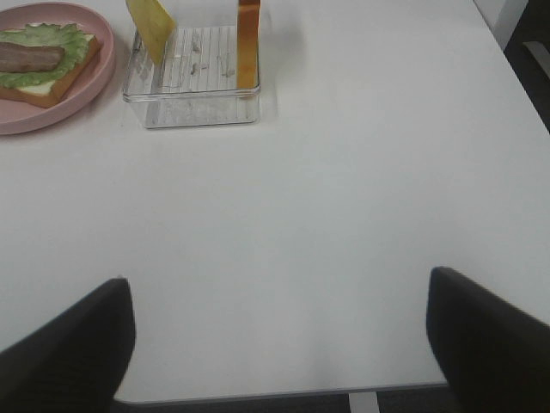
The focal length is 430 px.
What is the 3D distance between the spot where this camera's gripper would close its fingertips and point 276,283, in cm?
22.6

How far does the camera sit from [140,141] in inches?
17.12

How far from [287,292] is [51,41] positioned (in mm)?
393

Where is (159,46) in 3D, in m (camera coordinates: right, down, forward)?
(-0.135, -0.169, 0.505)

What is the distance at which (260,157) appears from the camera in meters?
0.417

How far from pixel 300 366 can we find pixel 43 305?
20.4cm

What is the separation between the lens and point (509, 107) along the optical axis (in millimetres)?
445

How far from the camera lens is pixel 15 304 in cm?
34.0

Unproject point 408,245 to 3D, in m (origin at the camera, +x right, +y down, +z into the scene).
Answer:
(0.111, 0.045, 0.358)

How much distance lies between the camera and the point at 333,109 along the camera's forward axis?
45.2 cm

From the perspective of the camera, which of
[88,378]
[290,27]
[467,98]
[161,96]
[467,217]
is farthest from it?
[290,27]

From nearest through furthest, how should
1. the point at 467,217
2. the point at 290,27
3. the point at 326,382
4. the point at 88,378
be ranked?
the point at 88,378 → the point at 326,382 → the point at 467,217 → the point at 290,27

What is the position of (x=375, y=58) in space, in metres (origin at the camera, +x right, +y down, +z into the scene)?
(0.116, -0.153, 0.496)

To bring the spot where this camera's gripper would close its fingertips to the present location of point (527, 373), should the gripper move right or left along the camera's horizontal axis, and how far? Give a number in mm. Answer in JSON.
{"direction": "right", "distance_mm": 45}

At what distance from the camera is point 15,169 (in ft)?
1.371

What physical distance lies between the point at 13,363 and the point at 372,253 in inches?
12.06

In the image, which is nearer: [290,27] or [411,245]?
[411,245]

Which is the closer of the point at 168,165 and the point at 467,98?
the point at 168,165

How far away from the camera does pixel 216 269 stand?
351 mm

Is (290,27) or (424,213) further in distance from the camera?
(290,27)

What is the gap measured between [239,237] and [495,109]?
29.4cm

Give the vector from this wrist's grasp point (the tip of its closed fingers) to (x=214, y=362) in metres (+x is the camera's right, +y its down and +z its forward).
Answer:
(-0.044, 0.091, 0.190)

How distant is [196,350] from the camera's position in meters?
0.316

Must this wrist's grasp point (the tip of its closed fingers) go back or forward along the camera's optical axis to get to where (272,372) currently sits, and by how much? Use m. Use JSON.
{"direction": "forward", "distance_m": 0.185}

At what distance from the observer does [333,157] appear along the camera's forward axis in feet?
1.362

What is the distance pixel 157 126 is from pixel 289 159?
5.53 inches

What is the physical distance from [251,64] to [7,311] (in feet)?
0.987
